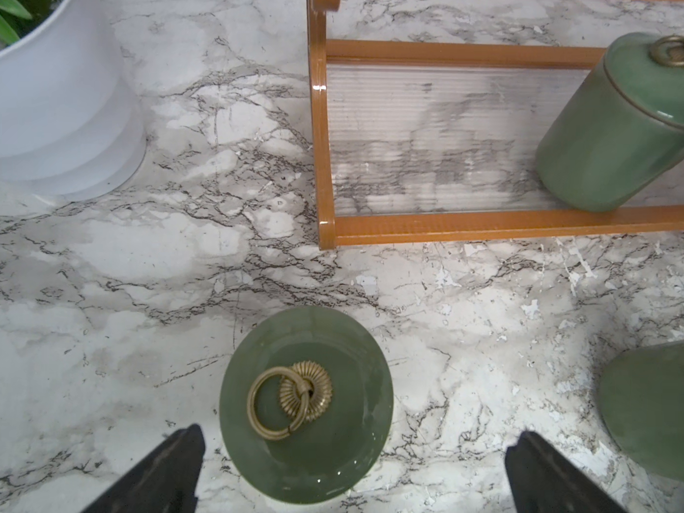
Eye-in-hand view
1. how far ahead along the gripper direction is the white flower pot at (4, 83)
About 10.6 centimetres.
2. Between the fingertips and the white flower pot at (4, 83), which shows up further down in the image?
The fingertips.
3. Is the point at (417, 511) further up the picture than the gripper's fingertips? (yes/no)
No.
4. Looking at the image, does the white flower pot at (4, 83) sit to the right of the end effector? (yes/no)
No.
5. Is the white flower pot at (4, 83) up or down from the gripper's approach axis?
Up.
